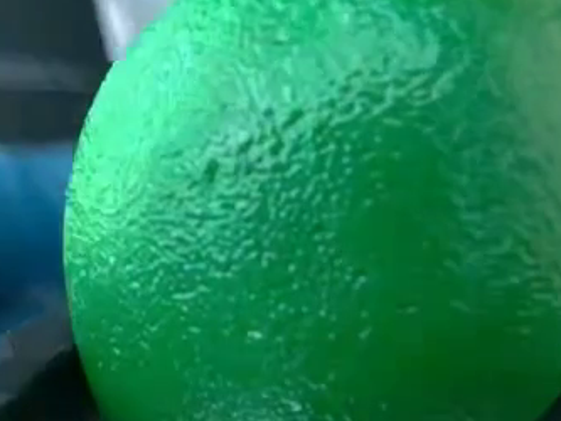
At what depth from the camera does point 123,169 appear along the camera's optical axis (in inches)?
2.41

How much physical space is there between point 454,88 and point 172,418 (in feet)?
0.160

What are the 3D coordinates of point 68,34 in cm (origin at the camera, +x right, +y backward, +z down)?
(-87.9, -216.3, -72.8)

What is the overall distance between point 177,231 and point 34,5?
2421 mm

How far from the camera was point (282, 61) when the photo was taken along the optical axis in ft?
0.179

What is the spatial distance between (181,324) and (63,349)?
1.9 cm

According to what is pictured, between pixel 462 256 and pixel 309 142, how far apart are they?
0.019 m

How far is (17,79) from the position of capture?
195.1 centimetres

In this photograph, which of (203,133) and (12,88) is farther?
(12,88)

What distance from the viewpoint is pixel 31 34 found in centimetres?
205.4

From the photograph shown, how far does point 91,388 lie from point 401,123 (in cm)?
5.3

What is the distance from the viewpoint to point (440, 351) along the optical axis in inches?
2.30

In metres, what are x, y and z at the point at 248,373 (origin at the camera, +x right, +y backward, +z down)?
(-0.004, -0.061, 0.018)

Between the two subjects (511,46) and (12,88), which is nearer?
(511,46)

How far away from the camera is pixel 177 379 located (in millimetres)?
63

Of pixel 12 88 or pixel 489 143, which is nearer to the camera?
pixel 489 143

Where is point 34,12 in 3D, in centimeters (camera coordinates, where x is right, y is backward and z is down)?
(-99.4, -209.4, -79.9)

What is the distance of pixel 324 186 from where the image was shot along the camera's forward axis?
5.5cm

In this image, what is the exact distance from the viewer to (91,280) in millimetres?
65

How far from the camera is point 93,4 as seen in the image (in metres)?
2.289
